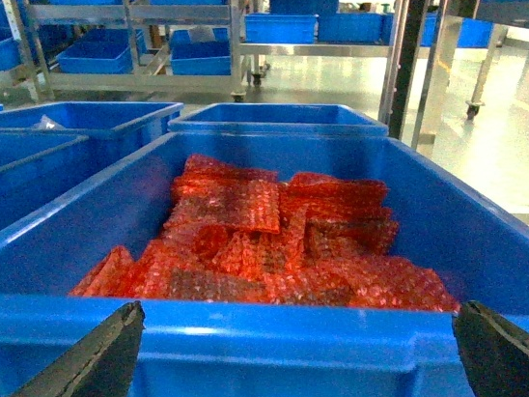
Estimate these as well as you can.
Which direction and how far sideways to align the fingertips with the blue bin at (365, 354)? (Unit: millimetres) The horizontal offset in the image from the tool tip to the blue bin at (365, 354) is 33 mm to the right.
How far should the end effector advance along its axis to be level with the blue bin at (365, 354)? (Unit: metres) The fingertips would draw even with the blue bin at (365, 354) after a forward move of 0.036 m.
